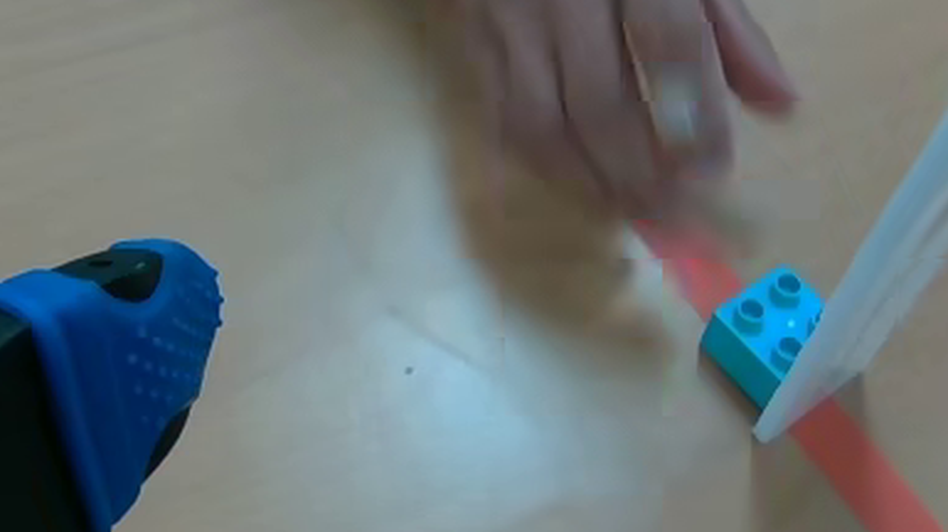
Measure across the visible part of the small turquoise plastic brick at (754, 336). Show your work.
Actual size ≈ 3.7 cm
Edge pixels: (728, 378), (794, 274)
Size in pixels = √((794 - 728)² + (378 - 274)²) = 123 px
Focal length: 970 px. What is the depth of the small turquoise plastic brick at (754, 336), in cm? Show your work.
Distance from the camera = focal length × actual size / size in pixels = 970 × 3.7 / 123 = 29.2 cm
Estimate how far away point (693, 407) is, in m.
0.28
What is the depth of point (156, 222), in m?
0.31
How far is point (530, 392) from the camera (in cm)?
28.4
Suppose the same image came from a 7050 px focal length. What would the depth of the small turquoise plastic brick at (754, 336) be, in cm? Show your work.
Distance from the camera = focal length × actual size / size in pixels = 7050 × 3.7 / 123 = 212.1 cm
